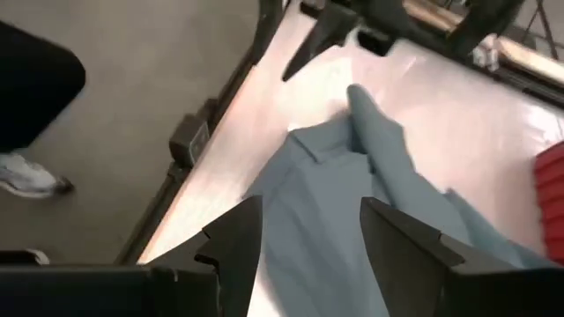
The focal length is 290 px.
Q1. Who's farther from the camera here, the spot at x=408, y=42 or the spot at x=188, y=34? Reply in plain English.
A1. I'd go with the spot at x=188, y=34.

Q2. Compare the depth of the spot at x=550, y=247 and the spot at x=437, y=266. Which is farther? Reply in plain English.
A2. The spot at x=550, y=247 is more distant.

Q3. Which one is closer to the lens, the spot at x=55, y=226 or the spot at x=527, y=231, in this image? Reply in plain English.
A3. That would be the spot at x=527, y=231.

